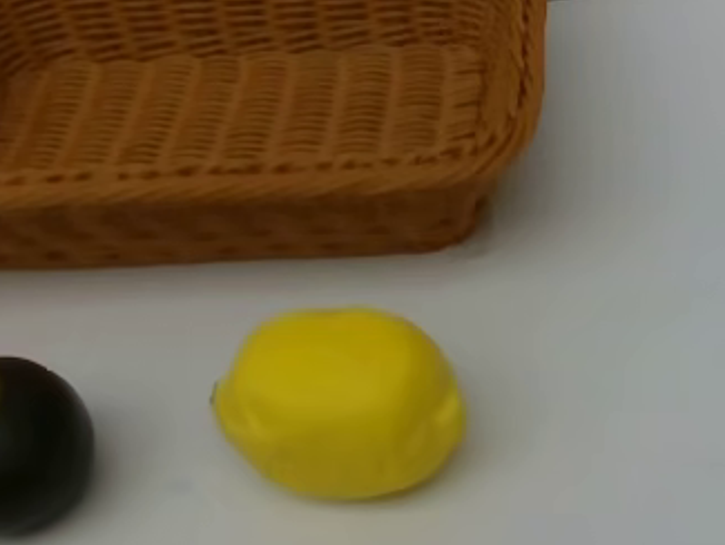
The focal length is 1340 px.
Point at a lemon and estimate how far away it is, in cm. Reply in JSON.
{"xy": [340, 403], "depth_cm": 43.6}
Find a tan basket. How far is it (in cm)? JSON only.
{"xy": [282, 88], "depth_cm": 63.5}
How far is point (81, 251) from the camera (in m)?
0.543
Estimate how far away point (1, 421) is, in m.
0.444
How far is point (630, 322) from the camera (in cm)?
51.7
